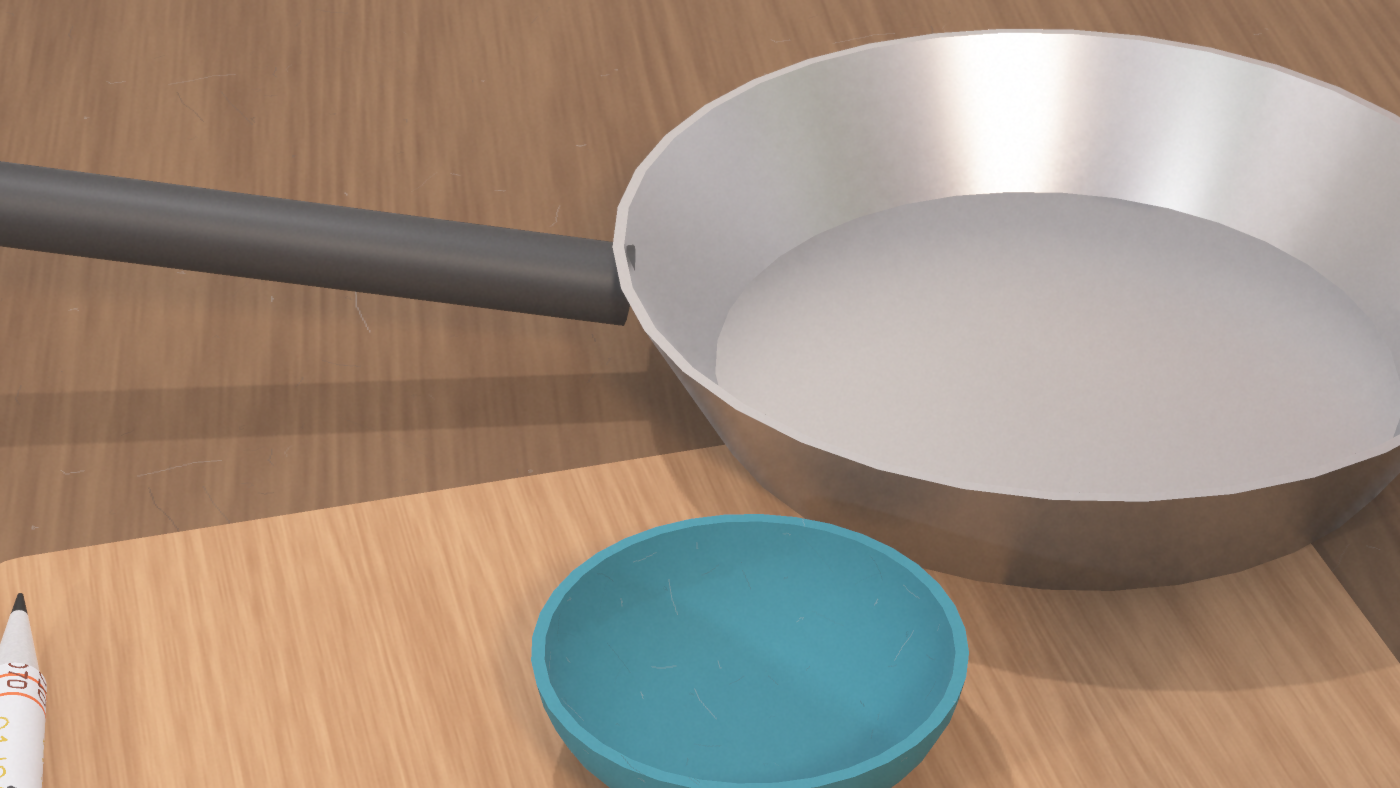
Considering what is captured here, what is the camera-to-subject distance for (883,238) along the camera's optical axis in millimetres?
818

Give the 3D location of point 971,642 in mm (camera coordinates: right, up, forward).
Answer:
(65, -60, 670)

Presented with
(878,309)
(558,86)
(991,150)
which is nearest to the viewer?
(878,309)

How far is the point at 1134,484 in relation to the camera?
2.348ft

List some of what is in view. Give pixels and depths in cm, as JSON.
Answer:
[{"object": "bowl", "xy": [749, 657], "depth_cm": 65.8}]

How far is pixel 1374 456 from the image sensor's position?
655 mm

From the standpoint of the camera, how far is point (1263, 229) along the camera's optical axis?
815mm

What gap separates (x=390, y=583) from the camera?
69.0 cm

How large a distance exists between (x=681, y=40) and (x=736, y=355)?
201 mm

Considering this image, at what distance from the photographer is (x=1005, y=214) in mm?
828

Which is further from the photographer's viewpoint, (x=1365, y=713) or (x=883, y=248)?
(x=883, y=248)

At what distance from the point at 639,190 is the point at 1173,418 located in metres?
0.157

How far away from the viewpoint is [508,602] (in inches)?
26.92

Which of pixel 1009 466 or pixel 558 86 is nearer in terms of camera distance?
pixel 1009 466

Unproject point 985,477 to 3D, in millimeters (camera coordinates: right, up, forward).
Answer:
(74, -22, 719)

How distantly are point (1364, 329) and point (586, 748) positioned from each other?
292 millimetres

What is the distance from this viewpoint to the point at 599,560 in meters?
0.646
